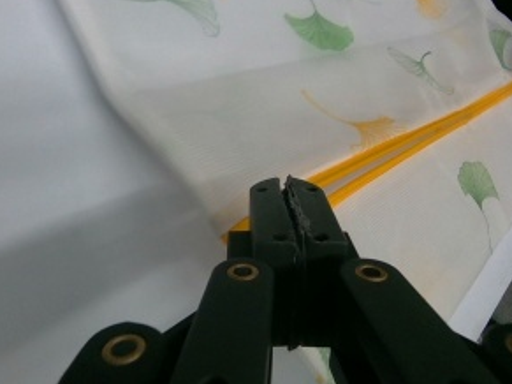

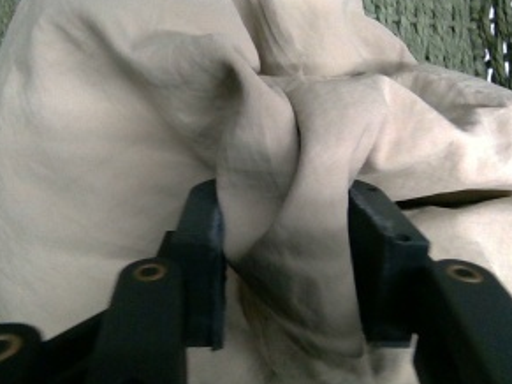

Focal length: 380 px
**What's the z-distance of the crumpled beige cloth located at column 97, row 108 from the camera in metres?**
0.114 m

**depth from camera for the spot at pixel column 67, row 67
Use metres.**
0.113 m

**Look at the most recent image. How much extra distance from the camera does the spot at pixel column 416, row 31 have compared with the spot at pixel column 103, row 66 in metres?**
0.082 m

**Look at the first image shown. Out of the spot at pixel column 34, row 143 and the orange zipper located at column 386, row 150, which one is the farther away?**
The orange zipper located at column 386, row 150

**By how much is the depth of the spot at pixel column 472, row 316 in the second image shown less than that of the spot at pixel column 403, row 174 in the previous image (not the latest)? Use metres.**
0.175 m

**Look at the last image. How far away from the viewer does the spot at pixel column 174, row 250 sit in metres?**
0.076 m

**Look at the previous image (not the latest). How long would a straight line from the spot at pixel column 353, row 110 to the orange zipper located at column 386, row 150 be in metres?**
0.032 m

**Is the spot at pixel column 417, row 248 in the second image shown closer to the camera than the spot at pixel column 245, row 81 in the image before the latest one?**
Yes

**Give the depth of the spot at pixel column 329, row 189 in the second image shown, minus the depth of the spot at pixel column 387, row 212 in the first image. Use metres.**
-0.132 m

